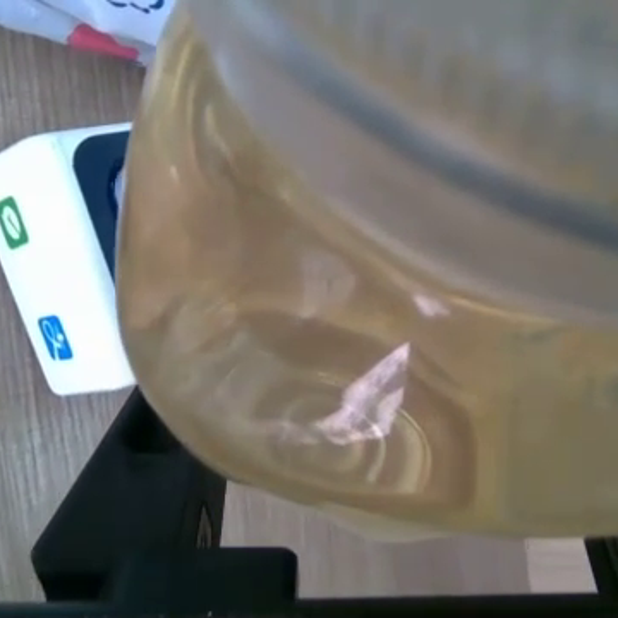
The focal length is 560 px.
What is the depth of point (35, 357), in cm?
22.5
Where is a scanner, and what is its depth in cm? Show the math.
Position in the image: (43, 275)
Edges: (49, 132), (53, 391)
Size in the image = √((53 − 49)² + (391 − 132)²) = 259 px
True size ≈ 9.8 cm
Distance from the camera = focal length × true size / size in the image = 560 × 9.8 / 259 = 21.2 cm
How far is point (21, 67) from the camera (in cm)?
23.3
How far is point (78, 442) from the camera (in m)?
0.236
